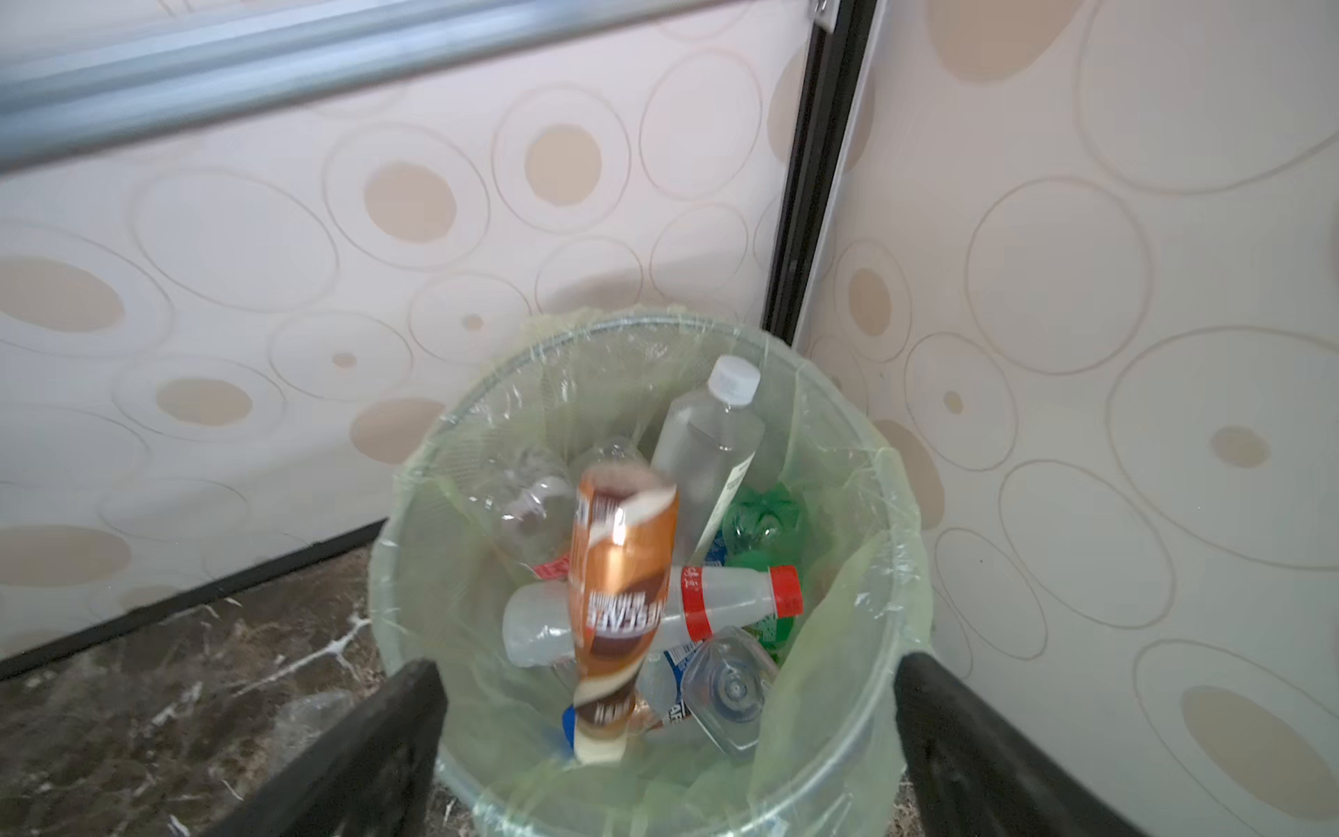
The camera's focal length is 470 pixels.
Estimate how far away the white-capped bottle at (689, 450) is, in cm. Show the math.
Actual span ≈ 6.5 cm
Edge pixels: (659, 436), (744, 477)
Span in pixels = √((744 - 659)² + (477 - 436)²) = 94 px
Depth = focal length · actual span / span in pixels = 470 · 6.5 / 94 = 32.5 cm
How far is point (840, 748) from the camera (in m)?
0.177
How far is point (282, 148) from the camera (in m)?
0.284
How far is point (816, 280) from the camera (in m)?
0.492
